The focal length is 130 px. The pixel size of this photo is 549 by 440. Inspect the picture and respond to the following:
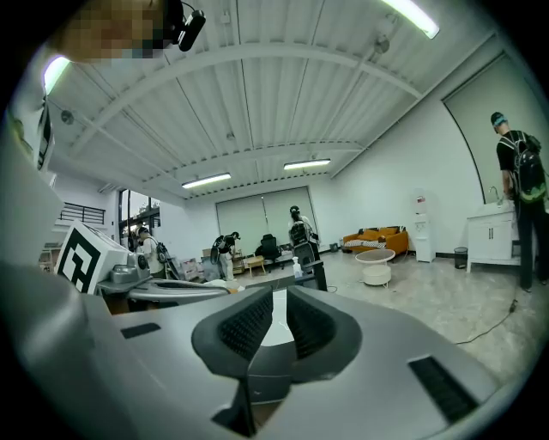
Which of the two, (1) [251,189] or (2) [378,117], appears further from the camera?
(1) [251,189]

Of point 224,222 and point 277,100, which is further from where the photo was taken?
point 224,222

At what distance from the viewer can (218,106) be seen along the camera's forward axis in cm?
139.0

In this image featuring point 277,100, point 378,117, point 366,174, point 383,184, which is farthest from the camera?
point 366,174

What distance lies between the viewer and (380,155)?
2.527 metres

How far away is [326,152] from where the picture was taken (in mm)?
3257

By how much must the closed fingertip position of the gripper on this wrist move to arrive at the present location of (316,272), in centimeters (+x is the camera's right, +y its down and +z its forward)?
(19.1, 19.0, 48.2)

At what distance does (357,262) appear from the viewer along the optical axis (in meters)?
2.838

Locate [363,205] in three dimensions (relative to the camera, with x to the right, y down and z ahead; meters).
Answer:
(2.605, -0.501, 3.532)

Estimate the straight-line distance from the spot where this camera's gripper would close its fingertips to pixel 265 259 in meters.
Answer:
4.246

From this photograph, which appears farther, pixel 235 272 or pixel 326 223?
pixel 326 223

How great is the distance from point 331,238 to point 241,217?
11.026ft

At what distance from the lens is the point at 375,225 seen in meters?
3.192

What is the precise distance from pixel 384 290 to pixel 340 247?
9.137 ft

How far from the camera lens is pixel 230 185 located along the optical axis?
164.85 inches

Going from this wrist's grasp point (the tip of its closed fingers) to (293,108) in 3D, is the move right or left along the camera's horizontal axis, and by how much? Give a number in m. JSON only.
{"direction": "right", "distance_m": 0.267}

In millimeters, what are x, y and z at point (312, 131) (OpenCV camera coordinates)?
(728, -1900, 2339)

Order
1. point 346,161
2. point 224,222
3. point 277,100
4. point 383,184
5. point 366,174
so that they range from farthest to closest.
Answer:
point 224,222, point 346,161, point 366,174, point 383,184, point 277,100

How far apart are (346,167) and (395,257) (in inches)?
122.75

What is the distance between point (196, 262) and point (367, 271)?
15.569 ft

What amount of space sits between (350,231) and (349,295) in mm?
3205

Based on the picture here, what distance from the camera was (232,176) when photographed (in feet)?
11.899

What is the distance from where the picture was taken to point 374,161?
276.6cm

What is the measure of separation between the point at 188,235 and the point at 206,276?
5.320ft

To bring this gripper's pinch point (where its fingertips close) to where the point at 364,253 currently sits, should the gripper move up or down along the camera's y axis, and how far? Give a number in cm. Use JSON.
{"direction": "down", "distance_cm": 49.1}

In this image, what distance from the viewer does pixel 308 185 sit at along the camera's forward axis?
475.9 cm

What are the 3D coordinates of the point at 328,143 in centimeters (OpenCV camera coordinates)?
(124.2, -193.0, 280.9)
